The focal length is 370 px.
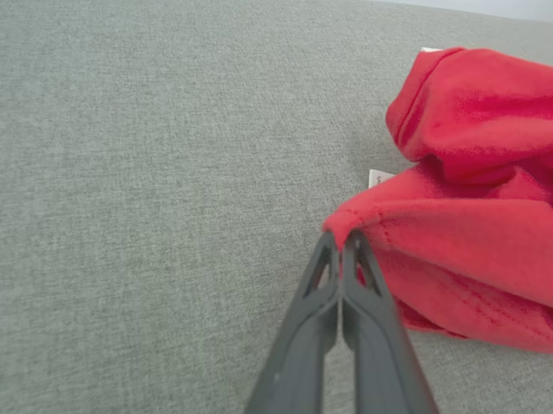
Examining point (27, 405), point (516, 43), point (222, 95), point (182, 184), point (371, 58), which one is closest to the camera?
point (27, 405)

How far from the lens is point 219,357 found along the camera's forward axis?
131mm

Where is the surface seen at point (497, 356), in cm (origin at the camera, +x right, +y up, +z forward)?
(9.3, -6.4, 14.5)

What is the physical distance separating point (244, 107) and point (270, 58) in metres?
0.053

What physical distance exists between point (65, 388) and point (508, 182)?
0.537 ft

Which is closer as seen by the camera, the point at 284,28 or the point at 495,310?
the point at 495,310

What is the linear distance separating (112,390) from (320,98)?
17.0 cm

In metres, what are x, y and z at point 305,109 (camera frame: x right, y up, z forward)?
(0.016, 0.055, 0.208)

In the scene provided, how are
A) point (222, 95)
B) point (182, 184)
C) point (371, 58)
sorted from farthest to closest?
point (371, 58)
point (222, 95)
point (182, 184)

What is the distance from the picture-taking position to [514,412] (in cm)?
13.5

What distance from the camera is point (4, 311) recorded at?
5.15 inches

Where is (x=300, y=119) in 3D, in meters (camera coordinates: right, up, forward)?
(0.013, 0.048, 0.202)

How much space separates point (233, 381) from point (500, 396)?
106 mm

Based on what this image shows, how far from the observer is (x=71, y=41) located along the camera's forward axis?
0.217m

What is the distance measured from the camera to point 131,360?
0.127 metres

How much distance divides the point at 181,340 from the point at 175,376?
0.038 ft

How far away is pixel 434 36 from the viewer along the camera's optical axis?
30.5 centimetres

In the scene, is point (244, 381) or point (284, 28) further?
point (284, 28)

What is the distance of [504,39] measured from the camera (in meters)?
0.336

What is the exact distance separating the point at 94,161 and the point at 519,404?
0.203 m

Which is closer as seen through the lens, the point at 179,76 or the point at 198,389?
the point at 198,389

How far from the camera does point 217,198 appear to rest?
6.49 inches

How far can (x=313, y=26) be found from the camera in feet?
0.901
